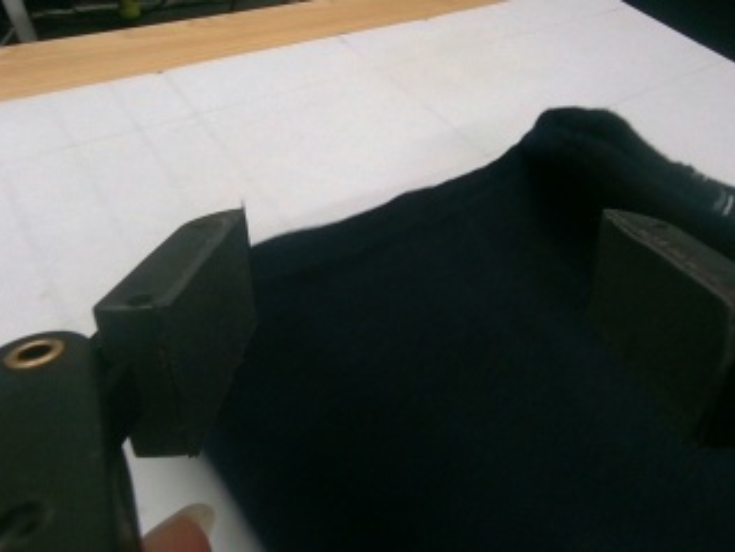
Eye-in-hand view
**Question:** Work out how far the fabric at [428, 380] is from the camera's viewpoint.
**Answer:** 0.172 m

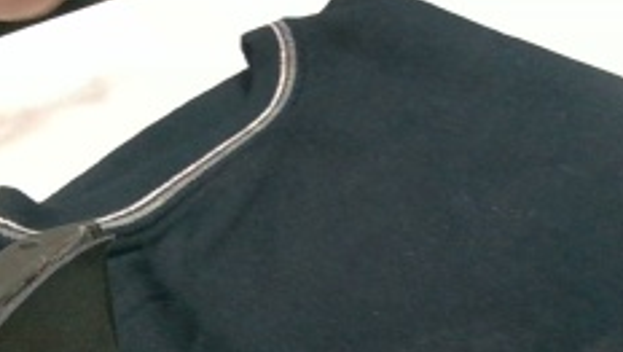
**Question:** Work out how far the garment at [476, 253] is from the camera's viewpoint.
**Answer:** 0.213 m

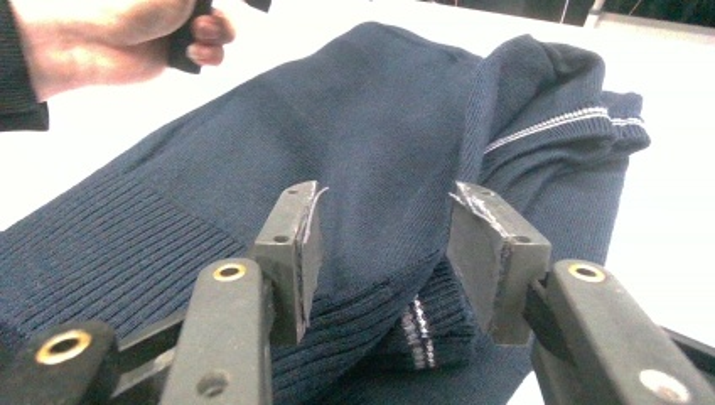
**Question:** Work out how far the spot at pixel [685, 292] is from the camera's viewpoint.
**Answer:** 0.167 m

